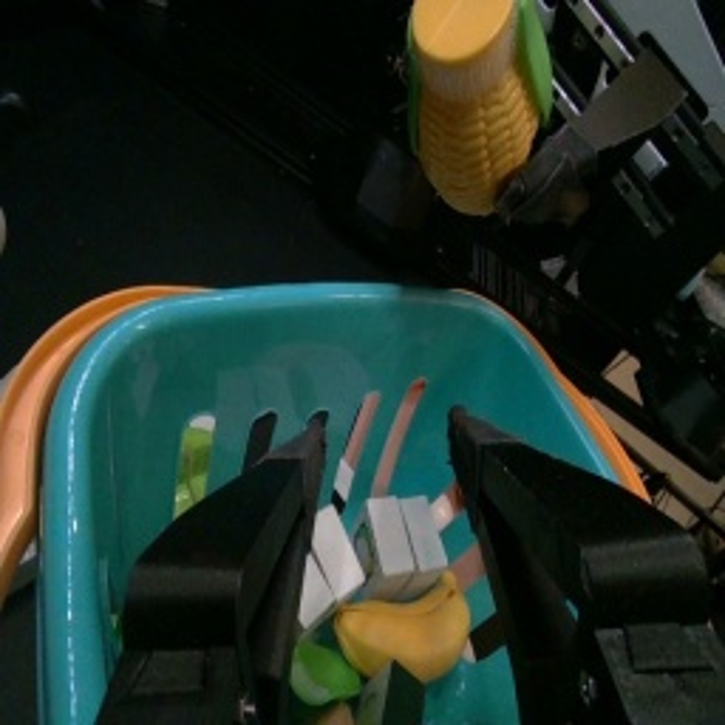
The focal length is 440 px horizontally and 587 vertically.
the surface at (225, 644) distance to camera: 72 millimeters.
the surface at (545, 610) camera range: 105 millimeters.
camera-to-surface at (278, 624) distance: 107 millimeters.
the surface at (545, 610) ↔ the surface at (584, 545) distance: 39 millimeters.
